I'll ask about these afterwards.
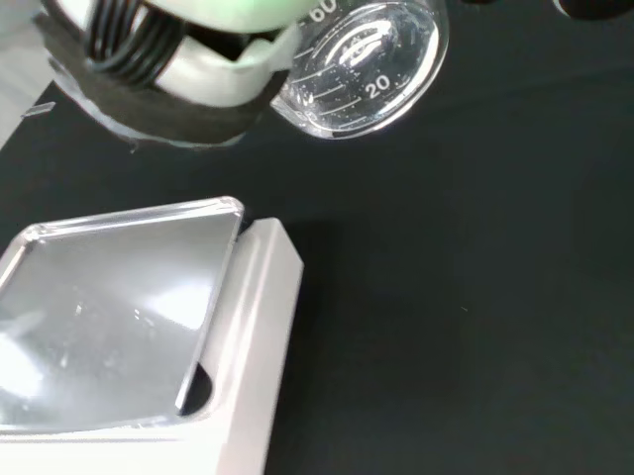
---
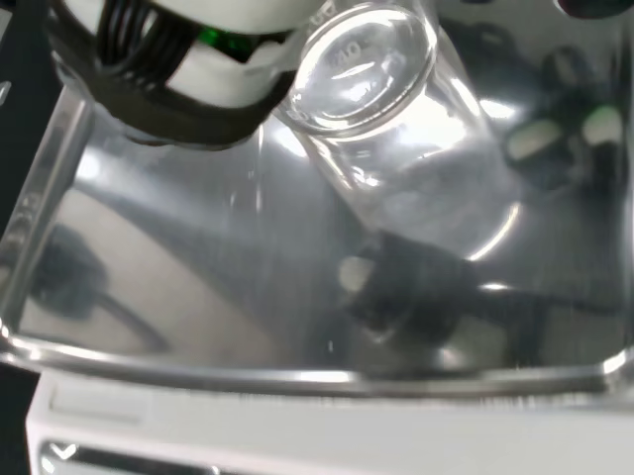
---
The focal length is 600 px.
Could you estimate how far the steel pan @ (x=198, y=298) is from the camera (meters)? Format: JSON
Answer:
{"result_m": 0.159}
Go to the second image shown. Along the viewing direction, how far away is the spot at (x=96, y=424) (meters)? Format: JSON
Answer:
{"result_m": 0.174}
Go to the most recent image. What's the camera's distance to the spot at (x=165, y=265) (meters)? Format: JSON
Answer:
{"result_m": 0.171}
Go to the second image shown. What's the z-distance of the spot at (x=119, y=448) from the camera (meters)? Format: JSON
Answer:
{"result_m": 0.168}
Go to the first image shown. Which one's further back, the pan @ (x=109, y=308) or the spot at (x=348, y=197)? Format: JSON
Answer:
{"result": "spot at (x=348, y=197)"}
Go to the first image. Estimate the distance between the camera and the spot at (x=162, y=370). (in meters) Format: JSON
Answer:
{"result_m": 0.320}
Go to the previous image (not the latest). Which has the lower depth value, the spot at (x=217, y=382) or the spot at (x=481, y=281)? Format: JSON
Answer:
{"result": "spot at (x=217, y=382)"}
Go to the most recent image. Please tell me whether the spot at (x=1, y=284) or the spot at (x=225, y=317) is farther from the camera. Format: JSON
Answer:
{"result": "spot at (x=1, y=284)"}
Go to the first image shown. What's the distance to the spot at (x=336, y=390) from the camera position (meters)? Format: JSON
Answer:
{"result_m": 0.366}
